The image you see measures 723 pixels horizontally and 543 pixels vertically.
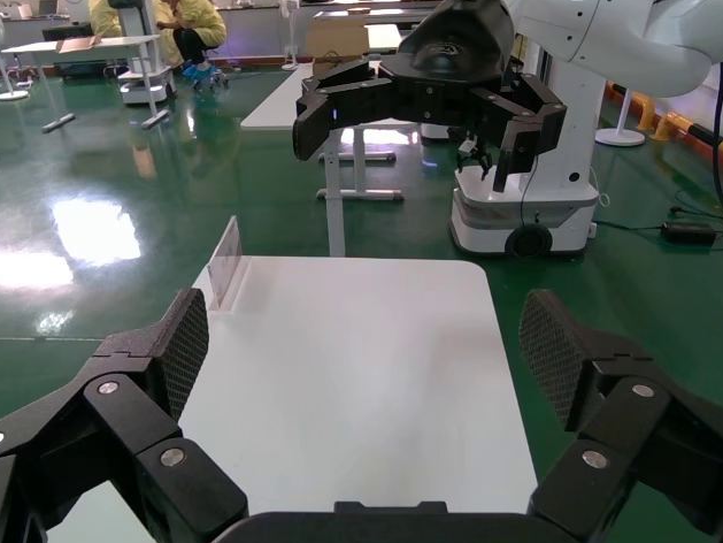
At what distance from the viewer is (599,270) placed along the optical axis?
1948mm

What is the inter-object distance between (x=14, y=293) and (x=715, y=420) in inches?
89.43

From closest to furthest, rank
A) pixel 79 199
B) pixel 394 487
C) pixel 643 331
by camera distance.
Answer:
1. pixel 394 487
2. pixel 643 331
3. pixel 79 199

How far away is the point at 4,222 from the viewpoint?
2.30 meters

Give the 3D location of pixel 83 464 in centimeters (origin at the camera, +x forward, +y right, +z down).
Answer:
(10.0, -5.8, 4.0)

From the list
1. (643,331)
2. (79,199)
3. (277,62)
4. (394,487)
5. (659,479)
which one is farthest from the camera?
(277,62)

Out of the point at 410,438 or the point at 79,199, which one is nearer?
the point at 410,438

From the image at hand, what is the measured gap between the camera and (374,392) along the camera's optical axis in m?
0.71

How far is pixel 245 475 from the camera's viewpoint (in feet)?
1.92

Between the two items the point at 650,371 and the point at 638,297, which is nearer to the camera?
the point at 650,371

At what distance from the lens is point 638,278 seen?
1916 millimetres

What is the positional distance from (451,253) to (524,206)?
0.41 m

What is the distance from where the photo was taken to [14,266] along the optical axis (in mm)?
2019

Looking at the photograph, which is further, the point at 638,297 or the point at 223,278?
the point at 638,297

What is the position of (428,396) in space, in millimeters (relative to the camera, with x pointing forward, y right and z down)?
(714, 94, 178)

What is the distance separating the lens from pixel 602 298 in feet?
5.89

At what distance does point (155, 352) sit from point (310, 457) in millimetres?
540

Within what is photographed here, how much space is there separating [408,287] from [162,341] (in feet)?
2.67

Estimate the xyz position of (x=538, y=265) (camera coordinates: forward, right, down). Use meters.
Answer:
(1.949, 0.675, -0.023)

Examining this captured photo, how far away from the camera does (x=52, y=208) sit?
8.011 feet

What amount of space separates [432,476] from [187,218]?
214.4 centimetres

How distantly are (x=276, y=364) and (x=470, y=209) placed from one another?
53.02 inches

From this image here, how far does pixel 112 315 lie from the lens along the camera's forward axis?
181.4cm
